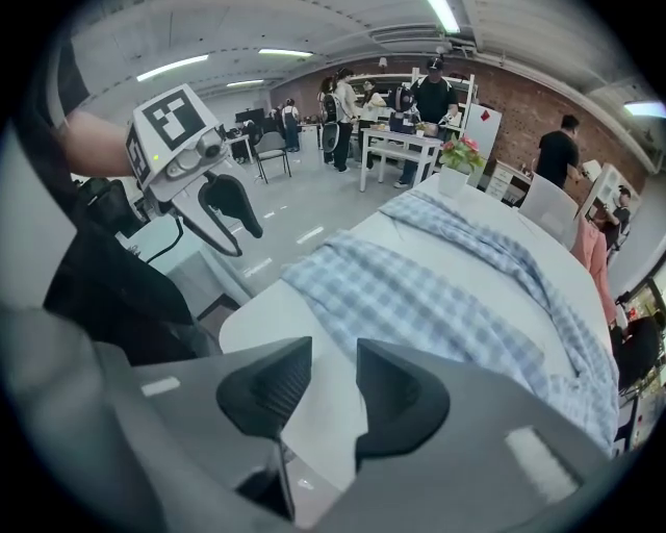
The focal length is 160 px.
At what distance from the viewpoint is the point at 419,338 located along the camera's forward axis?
0.403 feet

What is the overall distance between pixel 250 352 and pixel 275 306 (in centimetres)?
8.2

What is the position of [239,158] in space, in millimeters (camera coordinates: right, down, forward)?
(-2893, -3065, 3715)

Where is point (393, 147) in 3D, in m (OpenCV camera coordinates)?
(0.713, -1.440, 1.648)

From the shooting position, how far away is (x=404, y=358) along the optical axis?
2.60 inches

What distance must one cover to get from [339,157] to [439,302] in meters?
2.96

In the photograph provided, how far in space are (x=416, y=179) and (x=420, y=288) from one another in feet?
5.58

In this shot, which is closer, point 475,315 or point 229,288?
point 475,315

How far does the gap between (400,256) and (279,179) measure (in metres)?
2.90

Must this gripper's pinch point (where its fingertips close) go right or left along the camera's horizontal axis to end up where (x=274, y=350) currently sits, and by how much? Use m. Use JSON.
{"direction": "left", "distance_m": 0.028}

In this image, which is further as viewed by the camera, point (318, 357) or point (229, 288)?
point (229, 288)

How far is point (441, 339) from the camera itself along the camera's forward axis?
0.391ft

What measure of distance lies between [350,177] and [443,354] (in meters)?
2.73

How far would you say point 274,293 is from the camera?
162 millimetres

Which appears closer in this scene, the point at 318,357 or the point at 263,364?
the point at 263,364

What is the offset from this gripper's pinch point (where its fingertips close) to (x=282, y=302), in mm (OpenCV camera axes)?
(-50, -11, 48)

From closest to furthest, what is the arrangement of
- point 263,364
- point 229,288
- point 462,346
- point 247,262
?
1. point 263,364
2. point 462,346
3. point 229,288
4. point 247,262

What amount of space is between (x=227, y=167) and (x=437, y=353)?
30.4 cm

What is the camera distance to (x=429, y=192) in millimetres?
333

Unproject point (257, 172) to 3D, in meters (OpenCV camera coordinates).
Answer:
(-1.700, -1.913, 2.868)

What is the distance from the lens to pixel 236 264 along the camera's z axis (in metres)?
1.20

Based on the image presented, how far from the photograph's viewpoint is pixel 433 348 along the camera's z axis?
0.380ft

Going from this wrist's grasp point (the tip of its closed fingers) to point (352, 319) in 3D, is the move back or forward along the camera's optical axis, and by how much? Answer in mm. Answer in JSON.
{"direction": "forward", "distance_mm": 33}

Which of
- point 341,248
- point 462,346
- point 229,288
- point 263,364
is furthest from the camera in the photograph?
point 229,288

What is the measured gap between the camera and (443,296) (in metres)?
0.15

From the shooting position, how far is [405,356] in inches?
2.69

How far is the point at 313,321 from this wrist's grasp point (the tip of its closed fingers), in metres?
0.04
